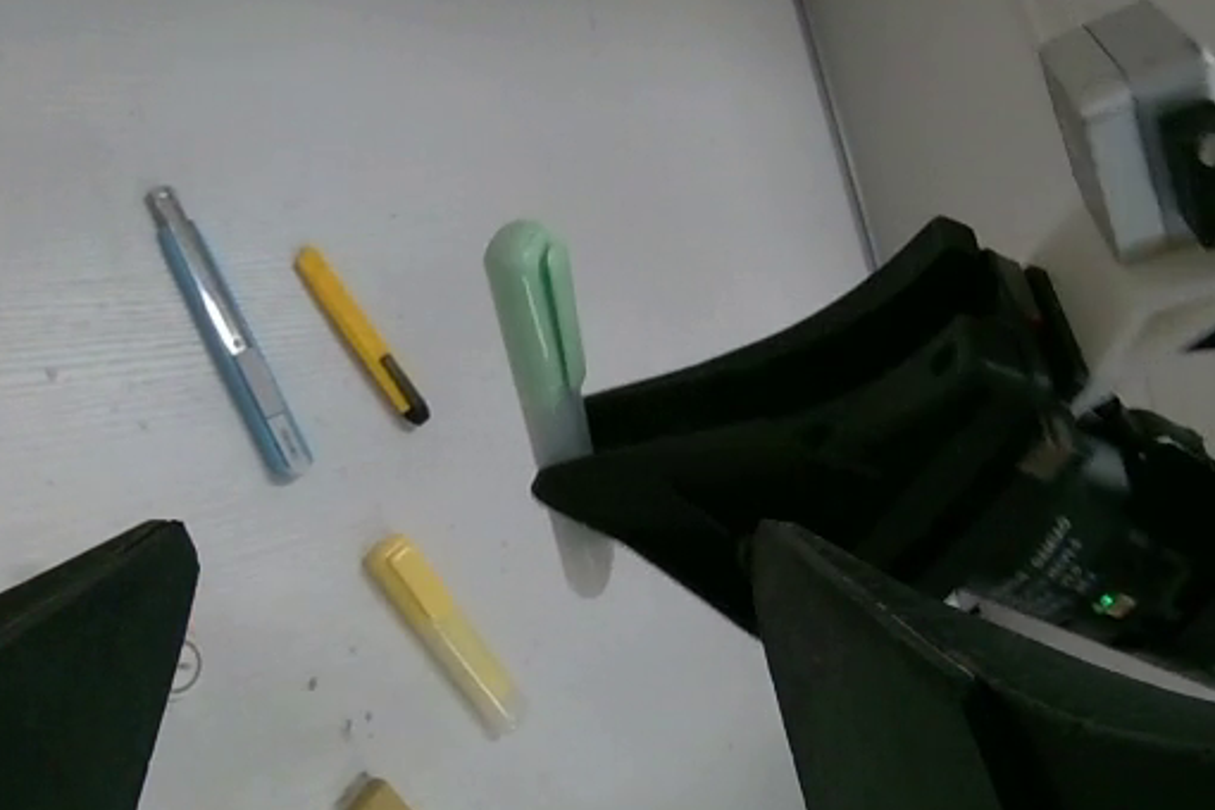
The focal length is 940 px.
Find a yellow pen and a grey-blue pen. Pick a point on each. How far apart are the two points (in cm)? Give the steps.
Yellow pen: pixel (313, 268), depth ~ 45.1 cm
Grey-blue pen: pixel (217, 315), depth ~ 41.4 cm
Difference across the image ~ 4.5 cm
Depth difference = 45.1 - 41.4 = 3.7 cm
Straight-line distance = sqrt(difference across the image**2 + depth difference**2) = sqrt(4.5**2 + 3.7**2) = 5.8 cm
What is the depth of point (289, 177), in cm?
45.6
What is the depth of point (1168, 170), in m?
0.173
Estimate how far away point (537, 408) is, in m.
0.250
